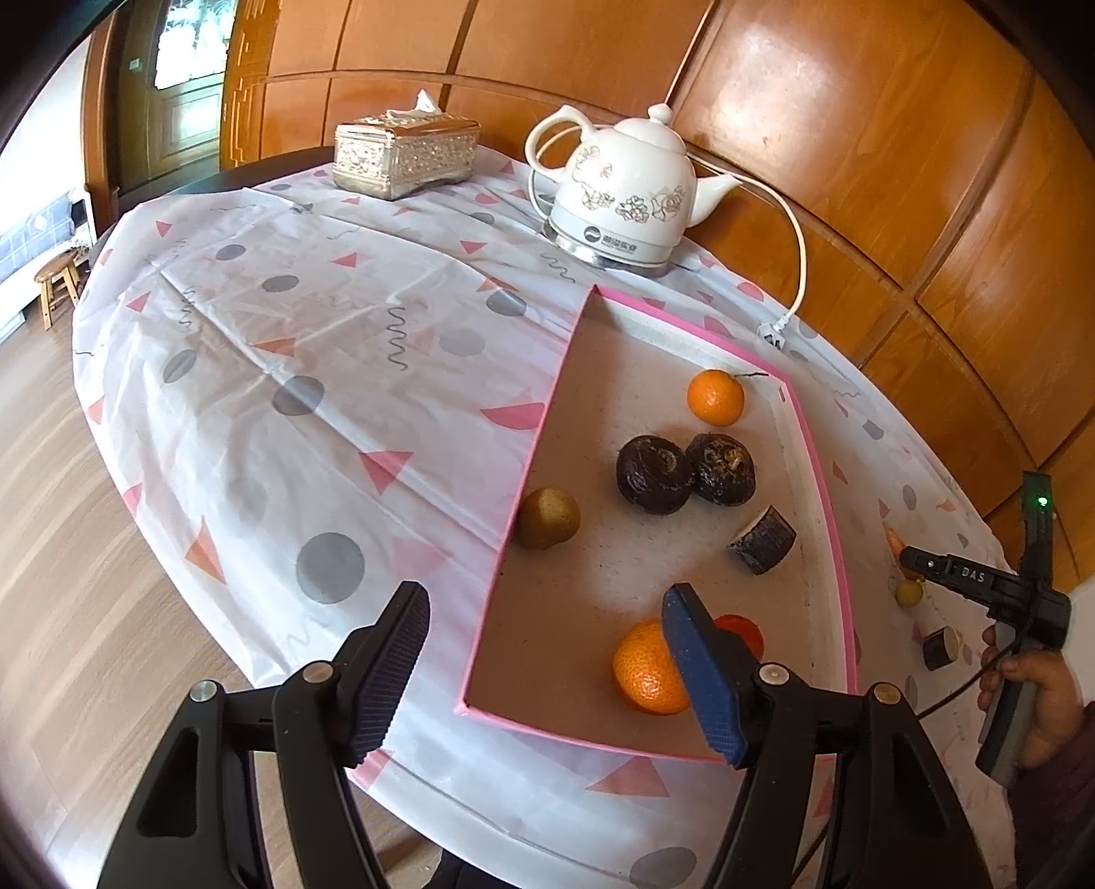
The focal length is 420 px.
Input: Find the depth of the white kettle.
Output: 0.335 meters
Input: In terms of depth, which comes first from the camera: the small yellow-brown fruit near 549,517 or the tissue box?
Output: the small yellow-brown fruit
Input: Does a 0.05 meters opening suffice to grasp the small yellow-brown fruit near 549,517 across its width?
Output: yes
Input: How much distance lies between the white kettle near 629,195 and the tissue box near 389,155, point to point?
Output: 0.272 meters
